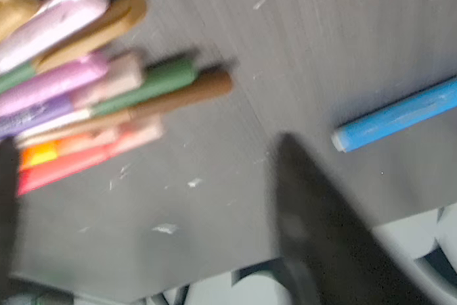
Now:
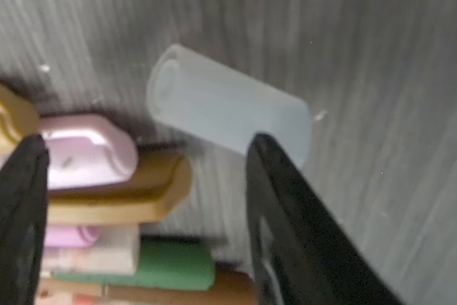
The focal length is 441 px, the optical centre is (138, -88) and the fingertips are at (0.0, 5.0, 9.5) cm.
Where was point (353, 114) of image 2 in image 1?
out of view
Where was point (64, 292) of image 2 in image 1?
[109, 127]
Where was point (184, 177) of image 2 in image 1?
[140, 2]
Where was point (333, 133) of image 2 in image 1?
out of view
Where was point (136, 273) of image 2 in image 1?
[142, 87]
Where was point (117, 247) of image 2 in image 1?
[124, 75]
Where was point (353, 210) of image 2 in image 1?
out of view
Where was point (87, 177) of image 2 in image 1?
[78, 21]
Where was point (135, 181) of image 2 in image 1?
[109, 13]
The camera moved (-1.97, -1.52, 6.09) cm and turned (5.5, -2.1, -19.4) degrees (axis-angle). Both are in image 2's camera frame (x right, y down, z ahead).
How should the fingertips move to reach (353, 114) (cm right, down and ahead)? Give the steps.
In image 1: out of view, so can't triangulate
Depth ≈ 11.0 cm
Right of the camera ≈ 5.4 cm
Down from the camera ≈ 4.7 cm
From the fingertips = (right, down, depth) − fingertips = (5.4, 4.7, 11.0) − (0.0, 5.0, 9.5) = (5.4, -0.3, 1.5) cm
Between the fingers? no
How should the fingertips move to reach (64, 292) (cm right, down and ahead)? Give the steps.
In image 1: (109, 127)
Lens distortion: small
Corrected for the turn = (109, 127) rotated by (-5.5, 2.1, 19.4) degrees = (44, 159)
Disparity in y = 159 − 292 = -133 px
Pixels from centre = 159 − (-88) = 247 px
Depth = (focal length × move down − pixels from centre × move ahead) ÷ disparity = (441 × (-1.52) − 247 × 6.09) ÷ (-133) = (-670.32 − 1504.23) ÷ (-133) = -2174.55 ÷ (-133) = 16.4 cm
Right of the camera ≈ -2.8 cm
Down from the camera ≈ 13.3 cm
From the fingertips = (right, down, depth) − fingertips = (-2.8, 13.3, 16.4) − (0.0, 5.0, 9.5) = (-2.8, 8.3, 6.9) cm
Between the fingers? no
